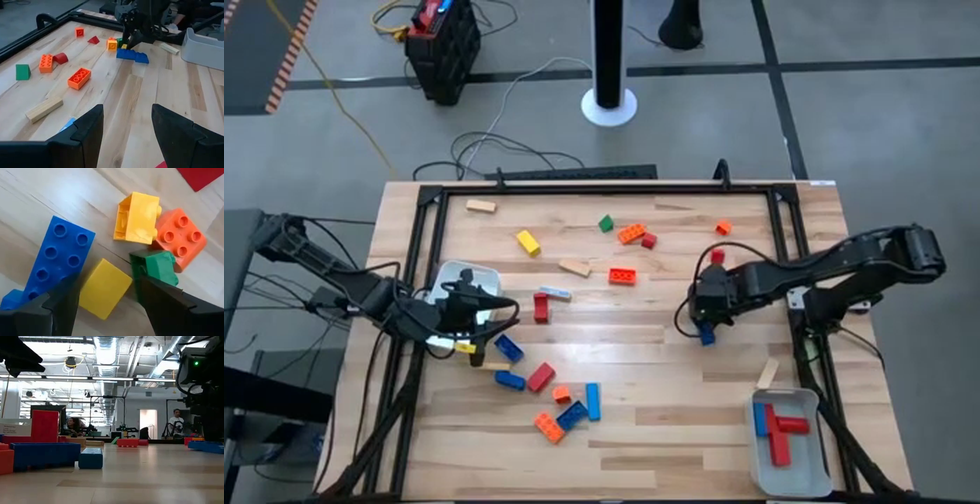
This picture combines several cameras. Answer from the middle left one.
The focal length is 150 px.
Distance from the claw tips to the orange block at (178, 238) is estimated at 2.4 inches.
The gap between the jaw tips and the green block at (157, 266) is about 1.3 inches.
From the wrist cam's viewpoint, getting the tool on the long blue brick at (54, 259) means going up.
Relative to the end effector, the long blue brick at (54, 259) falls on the left.
